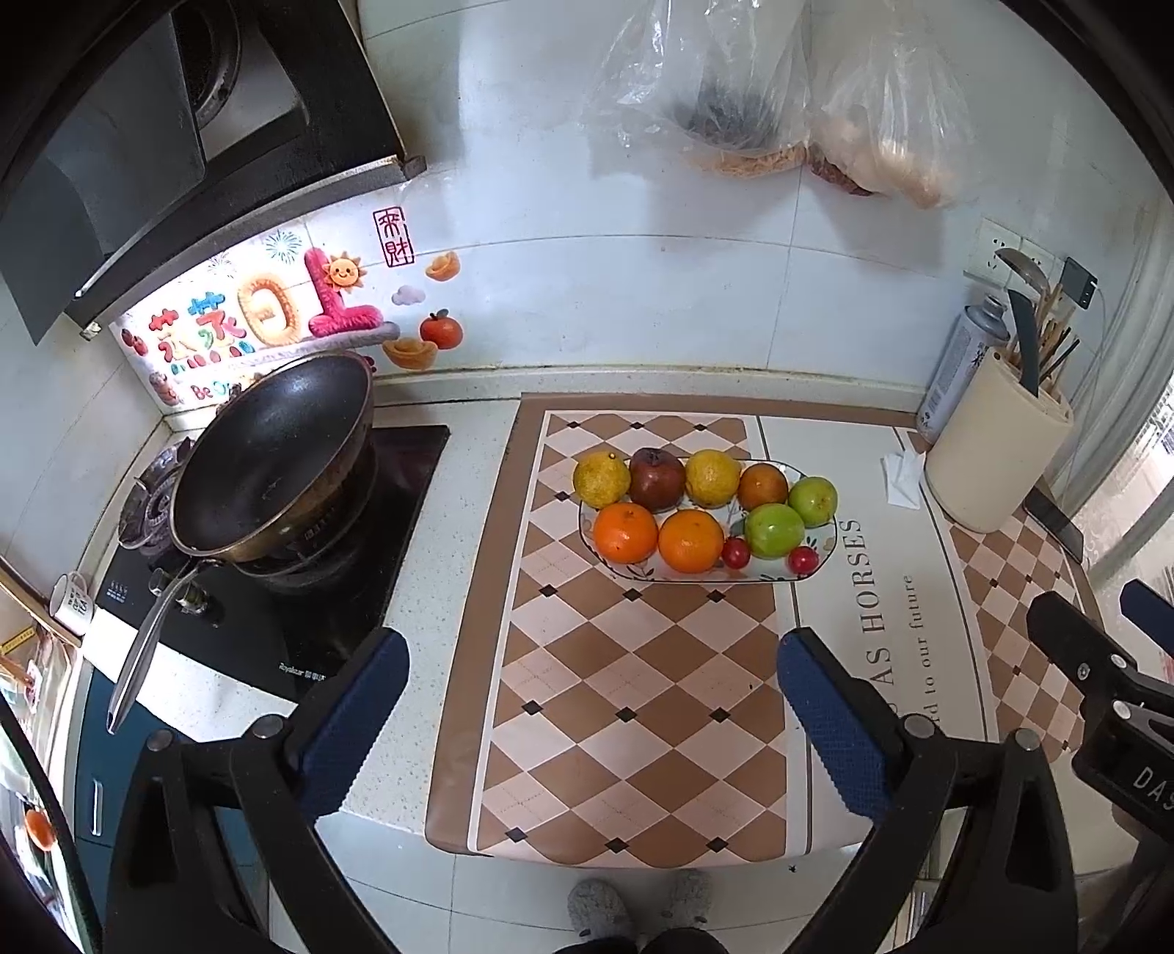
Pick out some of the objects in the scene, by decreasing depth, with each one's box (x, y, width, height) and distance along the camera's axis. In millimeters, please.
small red tomato: [419, 309, 44, 41]; 562 mm
black frying pan: [107, 353, 266, 381]; 499 mm
oval fruit plate: [579, 460, 259, 124]; 474 mm
yellow fruit: [685, 449, 56, 59]; 444 mm
dark red apple: [629, 448, 56, 64]; 443 mm
orange fruit: [737, 462, 53, 49]; 438 mm
yellow fruit: [572, 451, 59, 59]; 435 mm
small red tomato: [721, 536, 30, 33]; 418 mm
orange fruit: [592, 502, 66, 62]; 413 mm
green fruit: [788, 476, 50, 51]; 412 mm
black gas stove: [96, 426, 353, 276]; 407 mm
green fruit: [745, 503, 60, 56]; 406 mm
orange fruit: [658, 509, 66, 64]; 404 mm
small red tomato: [787, 545, 33, 31]; 397 mm

